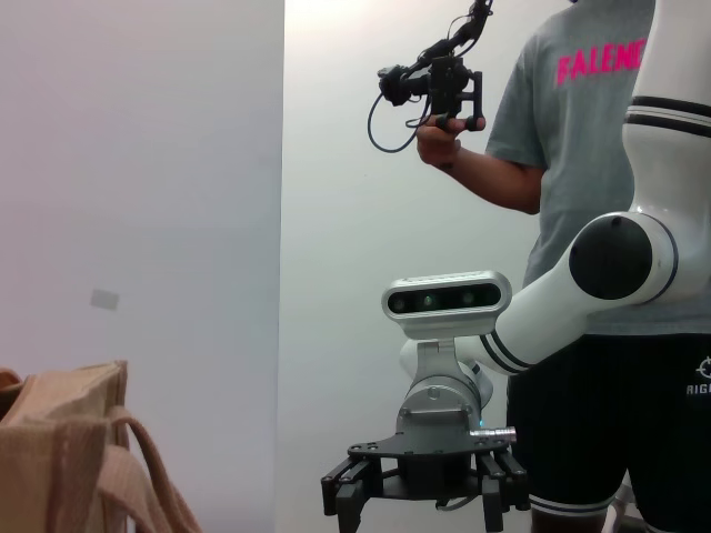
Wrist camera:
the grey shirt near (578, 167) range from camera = 92.9 centimetres
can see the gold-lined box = false
